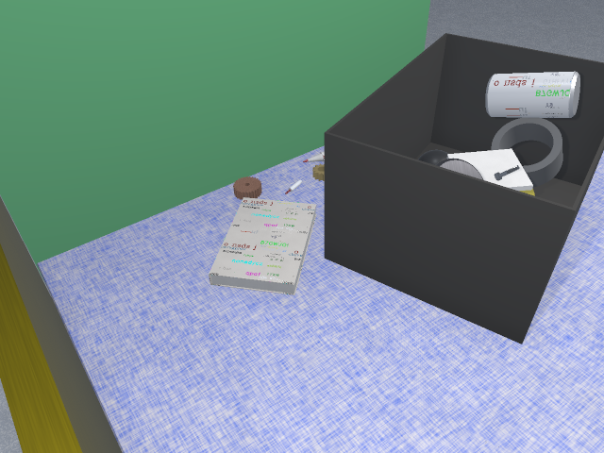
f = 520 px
Is the gear at pixel (247, 188) nearer to the camera than the spot at (239, 253), or the other way round? the spot at (239, 253)
Of the book at pixel (265, 246) and the spot at (453, 292), which one is farther from the camera? the book at pixel (265, 246)
which one is more distant the spot at (478, 222) or the can at pixel (533, 94) the can at pixel (533, 94)
How far back from the lens is the spot at (555, 278), in millimetres? around 751 mm
Work out how far the spot at (478, 136) is from the camera's viewpoint. In millimetres, please. around 974 mm
So how far away from us is the spot at (586, 144) in this picture, in millimetres? around 870 mm
What's the distance to the spot at (164, 146) from the camera position, in millimetres? around 1222 mm
